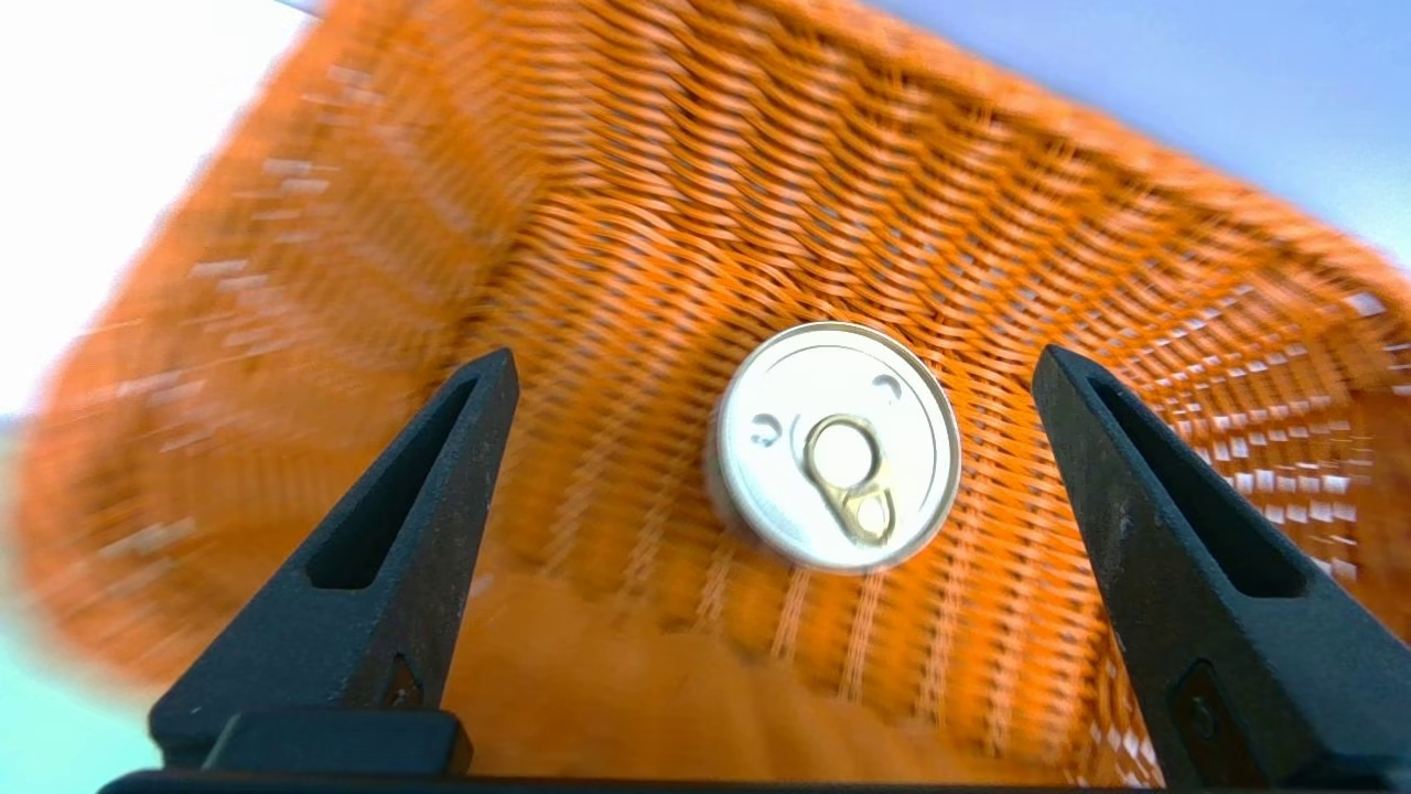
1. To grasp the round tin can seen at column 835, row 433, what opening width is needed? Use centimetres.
about 6.7 centimetres
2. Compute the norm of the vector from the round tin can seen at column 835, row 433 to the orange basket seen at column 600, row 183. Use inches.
about 4.6 inches
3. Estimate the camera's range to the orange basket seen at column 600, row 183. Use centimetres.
about 23.6 centimetres
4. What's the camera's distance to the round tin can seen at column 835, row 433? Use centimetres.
about 19.0 centimetres
